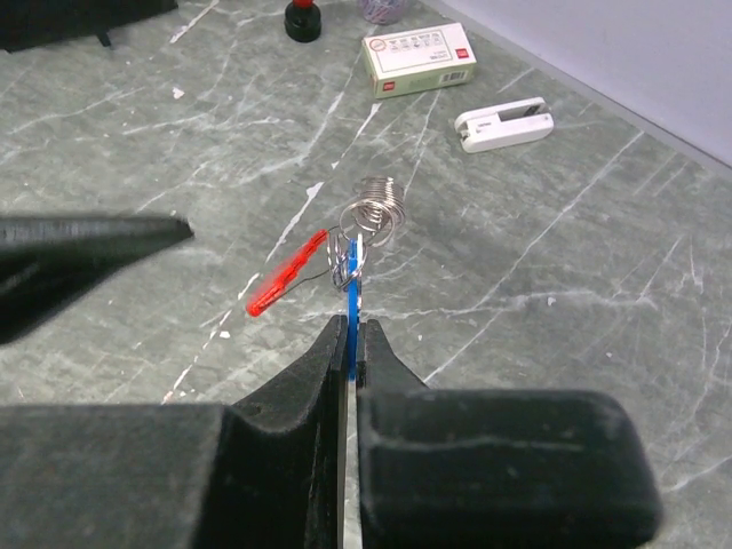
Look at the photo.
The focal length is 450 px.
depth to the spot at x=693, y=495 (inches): 16.2
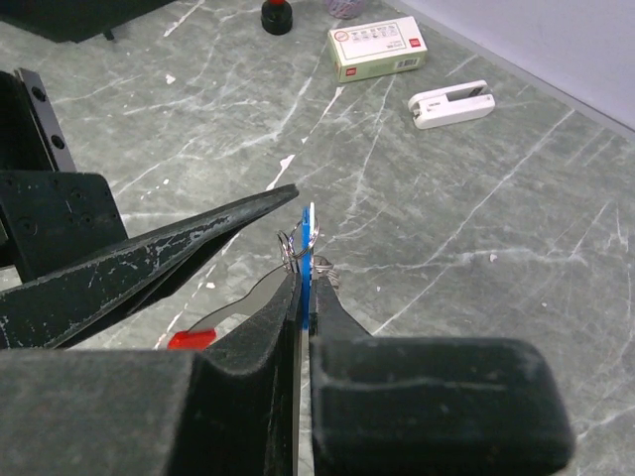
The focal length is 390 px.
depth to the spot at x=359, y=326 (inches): 3.6
